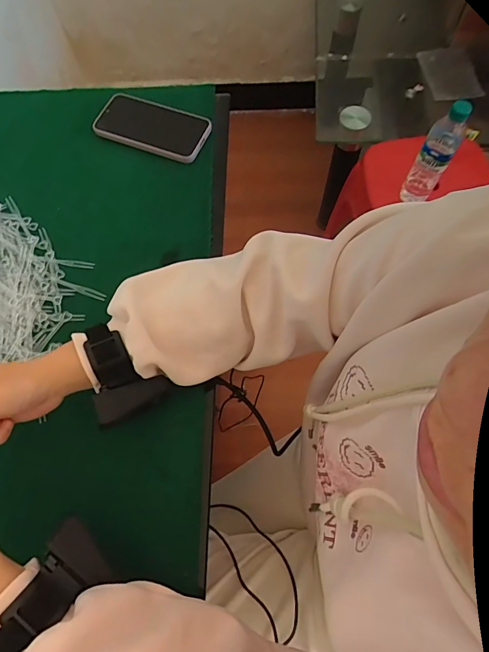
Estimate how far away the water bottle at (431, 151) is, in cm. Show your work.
Edges: (464, 100), (412, 202)
Actual size ≈ 22.1 cm
Size in the image = √((464 - 412)² + (202 - 100)²) = 114 px
Focal length ≈ 400 px
Depth = focal length × actual size / size in the image = 400 × 22.1 / 114 = 77.5 cm
